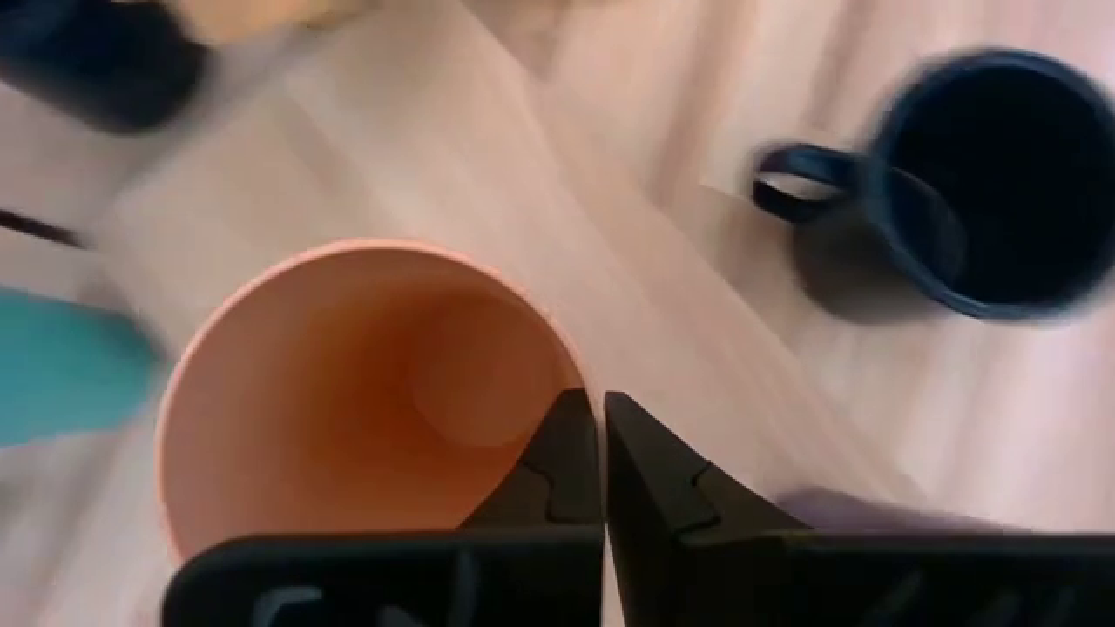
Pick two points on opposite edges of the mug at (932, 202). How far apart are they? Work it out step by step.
Physical span ≈ 9.7 cm
Edge pixels: (931, 65), (934, 309)
Apparent span = sqrt((934 - 931)^2 + (309 - 65)^2) = 244 px
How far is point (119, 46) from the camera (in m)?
0.245
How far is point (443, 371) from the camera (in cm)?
17.2
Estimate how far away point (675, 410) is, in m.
0.251
